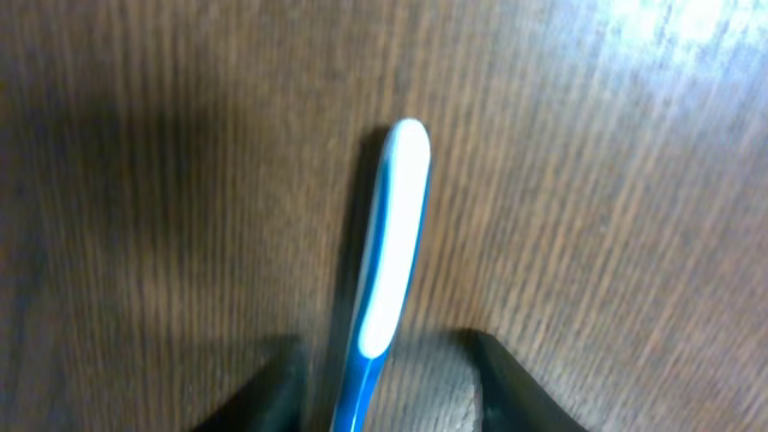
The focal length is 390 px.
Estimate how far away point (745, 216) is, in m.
0.084
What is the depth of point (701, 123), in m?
0.077
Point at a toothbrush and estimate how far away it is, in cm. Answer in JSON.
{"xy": [396, 220], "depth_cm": 7.5}
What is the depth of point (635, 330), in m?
0.094
